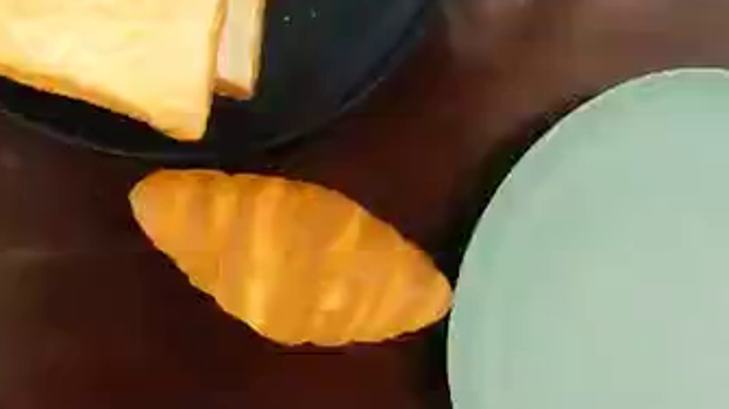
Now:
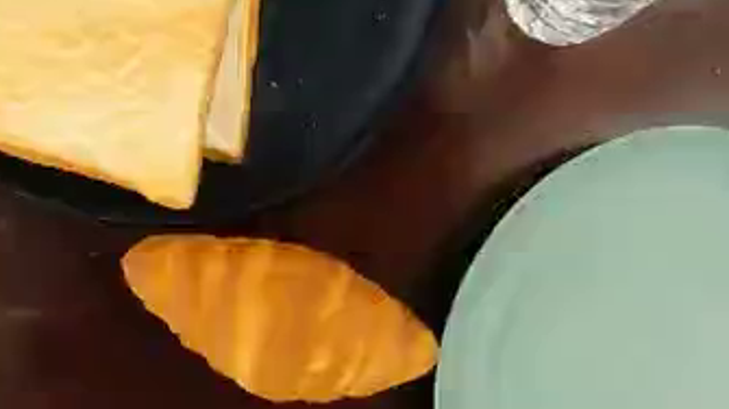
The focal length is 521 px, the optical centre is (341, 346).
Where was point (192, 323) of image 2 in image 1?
[201, 260]
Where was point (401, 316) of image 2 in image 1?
[414, 256]
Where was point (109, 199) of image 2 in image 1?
[118, 130]
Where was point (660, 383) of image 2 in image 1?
[675, 339]
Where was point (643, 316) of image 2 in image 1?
[659, 268]
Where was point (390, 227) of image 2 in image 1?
[404, 171]
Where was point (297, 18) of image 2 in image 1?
out of view
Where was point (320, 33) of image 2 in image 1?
out of view
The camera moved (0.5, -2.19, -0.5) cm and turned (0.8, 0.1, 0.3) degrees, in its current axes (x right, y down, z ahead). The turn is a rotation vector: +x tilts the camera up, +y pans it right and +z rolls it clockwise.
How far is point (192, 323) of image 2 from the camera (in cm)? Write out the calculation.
Same point in image 1: (201, 260)
Lens distortion: small
With the camera's turn undone = (201, 260) rotated by (-0.8, -0.1, -0.3) degrees = (200, 268)
Shift in y = 268 - 323 = -55 px
Pixels from centre = 268 - 346 = -78 px
Depth = (focal length * move down - pixels from centre * move ahead) / shift = (521 * (-2.19) - (-78) * (-0.5)) / (-55) = (-1140.99 - 39) / (-55) = -1179.99 / (-55) = 21.5 cm
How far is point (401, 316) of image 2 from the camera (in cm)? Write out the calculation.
Same point in image 1: (414, 256)
Lens distortion: small
With the camera's turn undone = (414, 256) rotated by (-0.8, -0.1, -0.3) degrees = (412, 263)
Shift in y = 263 - 316 = -53 px
Pixels from centre = 263 - 346 = -83 px
Depth = (focal length * move down - pixels from centre * move ahead) / shift = (521 * (-2.19) - (-83) * (-0.5)) / (-53) = (-1140.99 - 41.5) / (-53) = -1182.49 / (-53) = 22.3 cm
